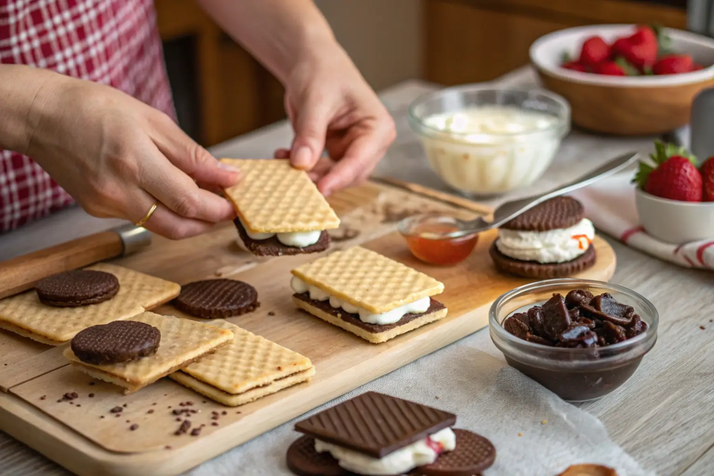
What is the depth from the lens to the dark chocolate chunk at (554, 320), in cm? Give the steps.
Edge pixels: (546, 301), (559, 339)
Actual size parallel to the image plane ≈ 2.4 cm
Size in pixels = √((559 − 546)² + (339 − 301)²) = 40 px
Focal length ≈ 1610 px
Distance from the camera = focal length × actual size / size in pixels = 1610 × 2.4 / 40 = 96.6 cm
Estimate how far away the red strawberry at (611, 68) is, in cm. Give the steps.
Edge pixels: (593, 70), (626, 73)
Actual size parallel to the image plane ≈ 2.8 cm
Size in pixels = √((626 − 593)² + (73 − 70)²) = 33 px
Distance from the camera = focal length × actual size / size in pixels = 1610 × 2.8 / 33 = 136.6 cm
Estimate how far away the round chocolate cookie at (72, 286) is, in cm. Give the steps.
Edge pixels: (36, 293), (118, 281)
Actual size parallel to the image plane ≈ 5.5 cm
Size in pixels = √((118 − 36)² + (293 − 281)²) = 83 px
Distance from the camera = focal length × actual size / size in pixels = 1610 × 5.5 / 83 = 106.7 cm
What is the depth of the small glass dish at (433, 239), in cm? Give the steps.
Edge pixels: (398, 228), (477, 241)
Actual size parallel to the image plane ≈ 5.7 cm
Size in pixels = √((477 − 398)² + (241 − 228)²) = 80 px
Distance from the camera = focal length × actual size / size in pixels = 1610 × 5.7 / 80 = 114.7 cm
